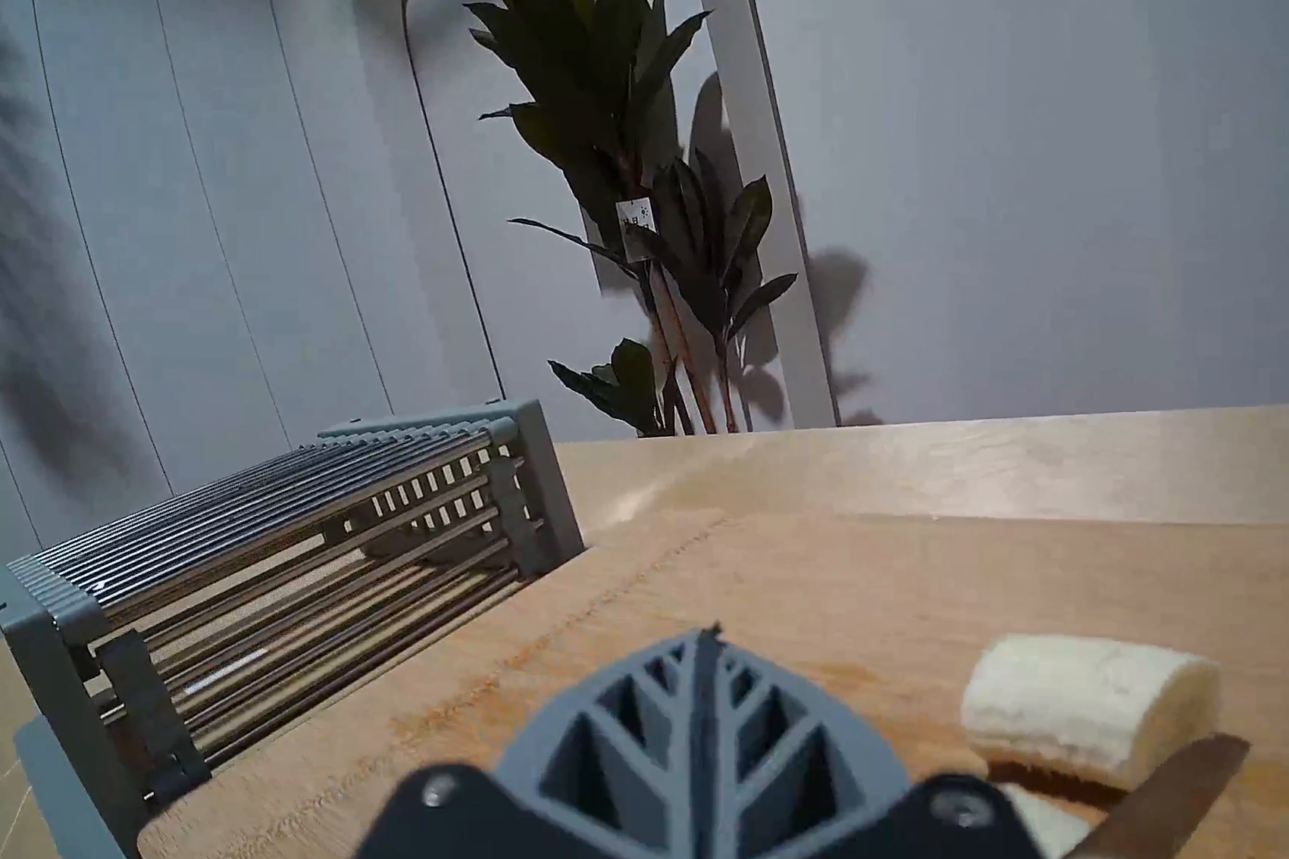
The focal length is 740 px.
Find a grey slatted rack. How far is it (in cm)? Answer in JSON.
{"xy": [176, 633], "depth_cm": 23.1}
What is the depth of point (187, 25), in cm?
210.3
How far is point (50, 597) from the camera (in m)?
0.23
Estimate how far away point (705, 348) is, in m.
1.68
